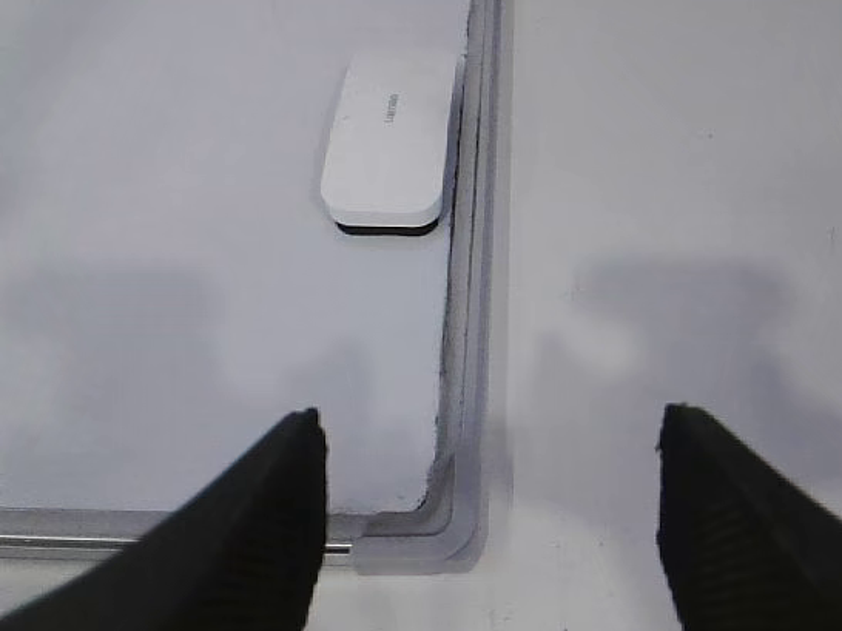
Estimate the white eraser's real width, not how big it looks in the image. Answer: 6.2 cm
Need depth of the white eraser from the camera. Answer: 38.7 cm
